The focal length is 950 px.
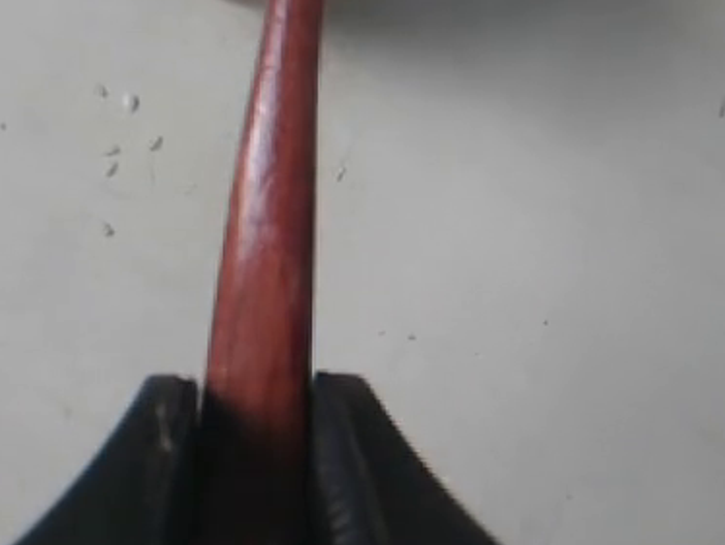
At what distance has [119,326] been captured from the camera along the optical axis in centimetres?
26.9

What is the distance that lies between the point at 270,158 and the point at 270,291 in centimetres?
1.6

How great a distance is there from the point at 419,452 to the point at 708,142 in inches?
4.68

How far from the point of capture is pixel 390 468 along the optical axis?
95mm

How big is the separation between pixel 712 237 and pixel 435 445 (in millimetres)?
97

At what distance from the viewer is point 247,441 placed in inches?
4.24

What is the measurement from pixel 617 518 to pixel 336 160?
133mm

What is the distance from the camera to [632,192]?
10.88 inches

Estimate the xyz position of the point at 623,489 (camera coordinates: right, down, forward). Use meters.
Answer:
(0.074, 0.062, 0.294)

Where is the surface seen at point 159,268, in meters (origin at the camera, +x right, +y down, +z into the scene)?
(-0.057, -0.001, 0.267)

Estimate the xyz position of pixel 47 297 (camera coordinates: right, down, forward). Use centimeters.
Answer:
(-8.9, 0.7, 26.5)

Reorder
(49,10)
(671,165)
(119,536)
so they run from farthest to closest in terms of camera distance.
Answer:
(671,165)
(49,10)
(119,536)

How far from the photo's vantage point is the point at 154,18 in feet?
0.83

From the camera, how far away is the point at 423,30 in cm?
26.1

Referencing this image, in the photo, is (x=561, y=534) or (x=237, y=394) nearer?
(x=237, y=394)

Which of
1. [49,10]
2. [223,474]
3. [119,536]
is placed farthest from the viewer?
[49,10]

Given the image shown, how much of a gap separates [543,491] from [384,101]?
122 millimetres

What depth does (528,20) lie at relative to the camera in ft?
0.86

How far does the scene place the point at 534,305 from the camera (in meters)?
0.28

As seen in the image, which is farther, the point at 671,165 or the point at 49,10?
the point at 671,165

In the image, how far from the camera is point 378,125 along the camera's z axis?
0.869ft

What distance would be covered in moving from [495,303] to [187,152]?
97mm

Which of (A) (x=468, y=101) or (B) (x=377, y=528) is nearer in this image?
(B) (x=377, y=528)
